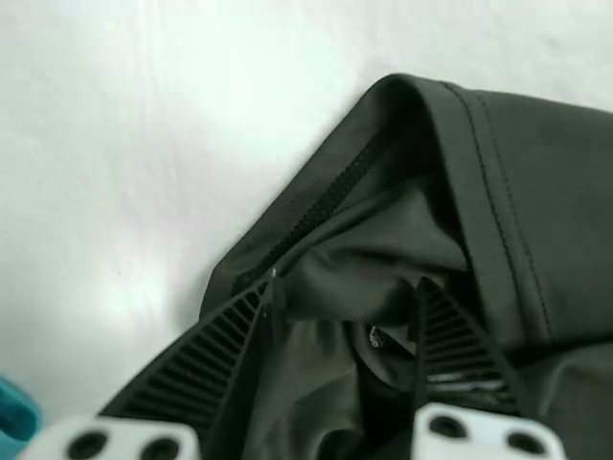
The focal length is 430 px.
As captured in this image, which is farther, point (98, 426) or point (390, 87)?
point (390, 87)

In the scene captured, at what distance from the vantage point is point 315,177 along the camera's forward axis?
0.428 ft

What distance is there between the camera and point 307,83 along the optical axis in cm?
12.8

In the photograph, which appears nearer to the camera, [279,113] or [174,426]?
[174,426]

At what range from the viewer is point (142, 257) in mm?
144

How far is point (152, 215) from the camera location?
0.457 feet

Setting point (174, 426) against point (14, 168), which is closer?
point (174, 426)

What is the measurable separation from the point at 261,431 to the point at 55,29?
137 millimetres

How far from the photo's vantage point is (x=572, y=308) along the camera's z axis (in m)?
0.118

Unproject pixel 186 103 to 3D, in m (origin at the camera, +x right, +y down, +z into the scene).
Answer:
(-0.033, -0.036, 0.129)

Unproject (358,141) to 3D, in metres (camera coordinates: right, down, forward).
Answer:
(0.018, -0.024, 0.127)

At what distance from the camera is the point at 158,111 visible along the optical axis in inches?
5.11

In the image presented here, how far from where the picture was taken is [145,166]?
13.5 centimetres

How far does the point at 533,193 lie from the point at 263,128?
7.7 cm

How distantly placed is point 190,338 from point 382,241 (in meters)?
0.055

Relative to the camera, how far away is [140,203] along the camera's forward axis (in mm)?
138

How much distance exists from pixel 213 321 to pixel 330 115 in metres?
0.069

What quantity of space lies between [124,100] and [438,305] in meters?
0.105

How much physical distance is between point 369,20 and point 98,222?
0.103m

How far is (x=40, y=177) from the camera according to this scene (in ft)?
0.446

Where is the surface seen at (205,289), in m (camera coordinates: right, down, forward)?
(-0.030, 0.021, 0.141)
